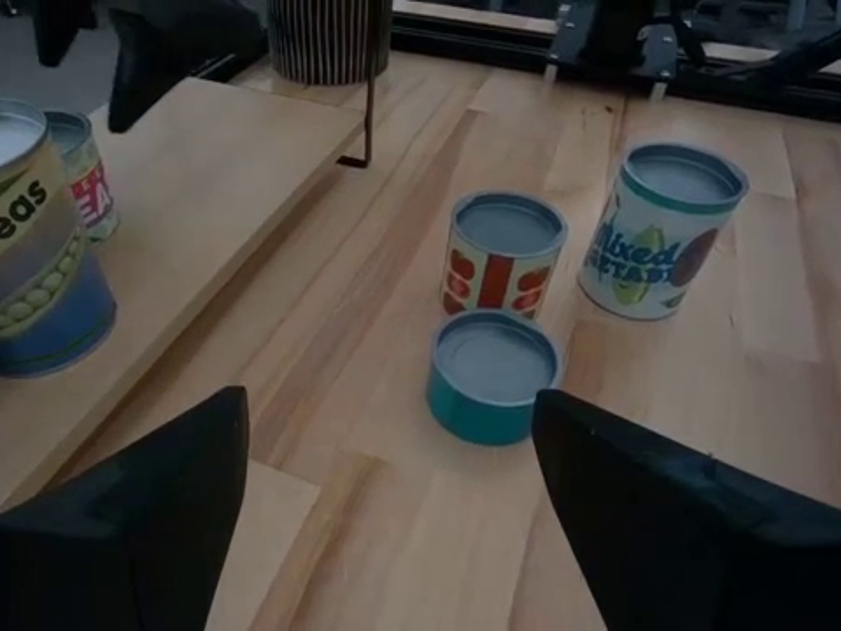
(1) If you measured the taller vegetable can located at column 656, row 228 with a tape, what would you get along its longest side (cm)? Format: JSON
Solution: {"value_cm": 10.7}
(2) Width of the taller vegetable can located at column 656, row 228 greater than 11 centimeters? Format: JSON
Solution: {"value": false}
(3) Would you mind estimating how wide the red-and-white can located at column 505, row 255 is (cm)? Format: JSON
Solution: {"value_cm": 6.0}
(4) Which has more distance from the camera: the shelf board located at column 225, row 158 or the low teal tuna can located at column 489, row 372? Format: JSON
Solution: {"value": "shelf board"}
(5) Report the point-to-point distance between the taller vegetable can located at column 656, row 228 and the shelf board located at column 225, row 158. Give it in cm. Format: JSON
Solution: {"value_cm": 28.1}
(6) How far from the camera would you say the red-and-white can located at column 505, row 255 is (cm)? Format: JSON
Solution: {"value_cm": 30.3}
